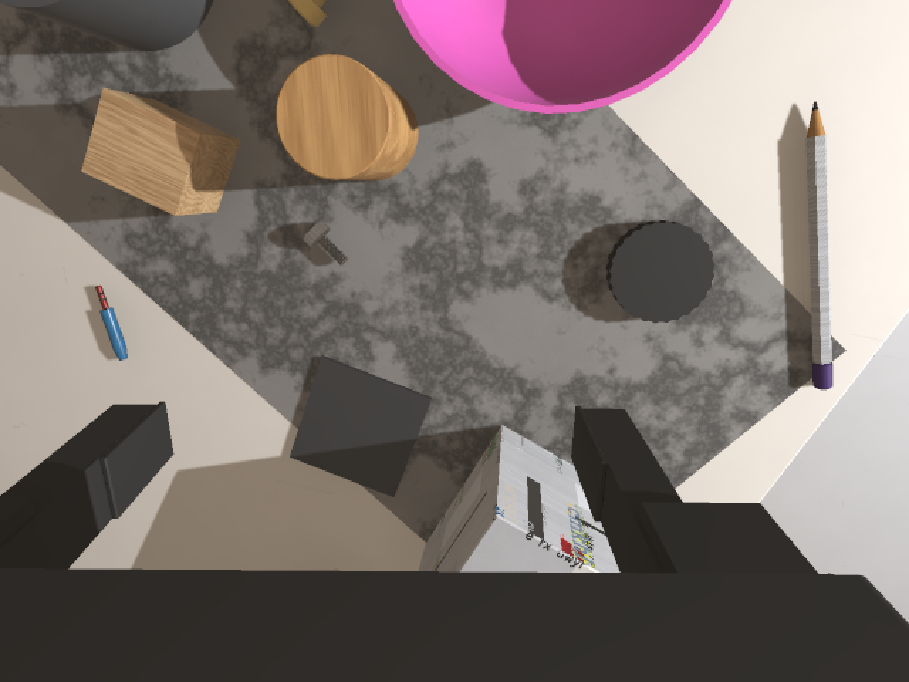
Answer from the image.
Across and up/down, how far is the cylinder from where the TCP is pointing? (Unit: centimeters) -> left 2.4 / up 7.1
Across and up/down, how far is the bolt at (324, 242) from where the TCP is pointing? (Unit: centimeters) -> left 4.8 / up 1.2
Across and up/down, how far is the block at (159, 154) from where the TCP is pointing? (Unit: centimeters) -> left 11.9 / up 5.7
Across and up/down, how far is the pencil from where the TCP is pointing? (Unit: centimeters) -> right 20.0 / up 1.1
Across and up/down, how far is the cap from where the TCP is pointing? (Unit: centimeters) -> right 12.3 / up 0.2
